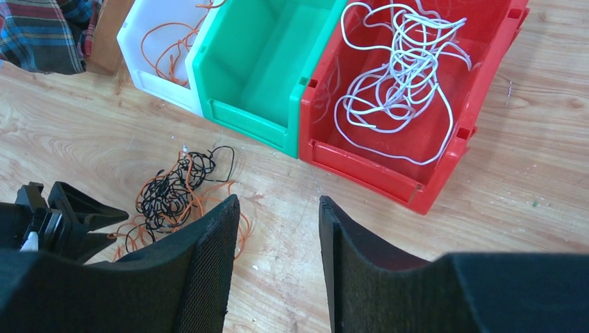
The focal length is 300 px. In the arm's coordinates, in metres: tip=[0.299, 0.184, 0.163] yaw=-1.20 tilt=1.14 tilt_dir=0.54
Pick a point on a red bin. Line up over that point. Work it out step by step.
Red bin: at (361, 170)
Spot straight below the gripper: (337, 221)
Error right in the picture ≈ 0.029 m
Error up in the picture ≈ 0.038 m
Picture right, in the arm's axes = (cos(yaw), sin(yaw)) = (cos(-1.20), sin(-1.20)) = (0.362, -0.932)
Picture up, in the arm's axes = (-sin(yaw), cos(yaw)) = (0.932, 0.362)
Move = error right × picture right + error up × picture up = 0.029 × (0.362, -0.932) + 0.038 × (0.932, 0.362) = (0.046, -0.013) m
Goal = tip + move = (0.299, 0.184) + (0.046, -0.013) = (0.345, 0.171) m
Length of the move = √(0.046² + (-0.013)²) = 0.048 m
Lined up before the move (within 0.02 m)? 0.048 ≥ 0.02, so no
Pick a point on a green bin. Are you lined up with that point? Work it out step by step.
Green bin: at (243, 114)
Spot straight below the gripper: (337, 221)
Error right in the picture ≈ -0.080 m
Error up in the picture ≈ 0.100 m
Picture right, in the arm's axes = (cos(yaw), sin(yaw)) = (cos(-1.20), sin(-1.20)) = (0.362, -0.932)
Picture up, in the arm's axes = (-sin(yaw), cos(yaw)) = (0.932, 0.362)
Move = error right × picture right + error up × picture up = -0.080 × (0.362, -0.932) + 0.100 × (0.932, 0.362) = (0.064, 0.111) m
Goal = tip + move = (0.299, 0.184) + (0.064, 0.111) = (0.363, 0.295) m
Length of the move = √(0.064² + 0.111²) = 0.128 m
Lined up (within 0.02 m)? 0.128 ≥ 0.02, so no
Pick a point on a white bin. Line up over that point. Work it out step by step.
White bin: at (153, 83)
Spot straight below the gripper: (337, 221)
Error right in the picture ≈ -0.206 m
Error up in the picture ≈ 0.160 m
Picture right, in the arm's axes = (cos(yaw), sin(yaw)) = (cos(-1.20), sin(-1.20)) = (0.362, -0.932)
Picture up, in the arm's axes = (-sin(yaw), cos(yaw)) = (0.932, 0.362)
Move = error right × picture right + error up × picture up = -0.206 × (0.362, -0.932) + 0.160 × (0.932, 0.362) = (0.075, 0.250) m
Goal = tip + move = (0.299, 0.184) + (0.075, 0.250) = (0.374, 0.434) m
Length of the move = √(0.075² + 0.250²) = 0.261 m
Lined up before the move (within 0.02 m)? 0.261 ≥ 0.02, so no
